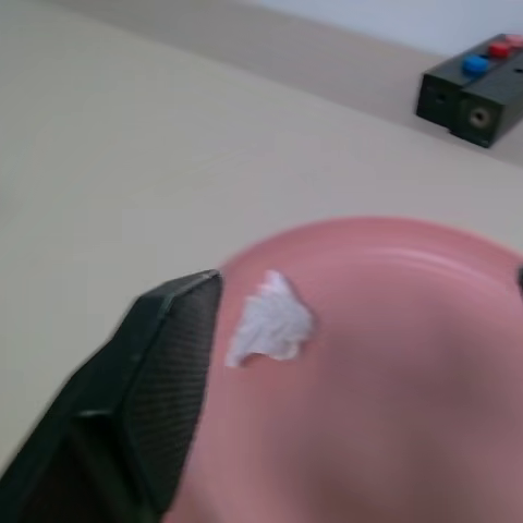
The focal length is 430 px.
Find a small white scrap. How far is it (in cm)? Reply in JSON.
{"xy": [277, 324], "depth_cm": 21.0}
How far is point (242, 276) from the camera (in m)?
0.21
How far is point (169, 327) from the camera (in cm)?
7.0
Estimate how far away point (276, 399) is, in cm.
18.4
